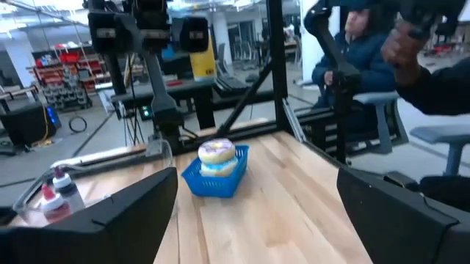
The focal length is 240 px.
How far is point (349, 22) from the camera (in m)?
1.310
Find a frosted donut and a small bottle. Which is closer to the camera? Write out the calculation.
Frosted donut: at (216, 151), depth ≈ 49.7 cm
Small bottle: at (54, 205), depth ≈ 38.3 cm
Depths: 38.3 < 49.7
Answer: small bottle
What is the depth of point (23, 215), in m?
0.369
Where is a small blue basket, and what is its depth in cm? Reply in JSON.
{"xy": [206, 186], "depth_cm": 48.7}
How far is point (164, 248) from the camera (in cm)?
38.8
